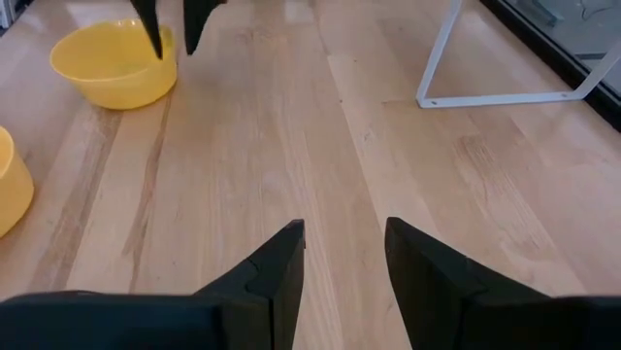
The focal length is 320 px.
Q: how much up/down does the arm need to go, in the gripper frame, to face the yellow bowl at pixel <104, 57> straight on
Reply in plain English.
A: Jog 2.2 inches up.
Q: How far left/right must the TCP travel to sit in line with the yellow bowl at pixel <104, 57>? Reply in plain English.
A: That's 10.0 inches left.
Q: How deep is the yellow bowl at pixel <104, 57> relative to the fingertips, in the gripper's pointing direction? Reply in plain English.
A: 11.5 inches ahead.
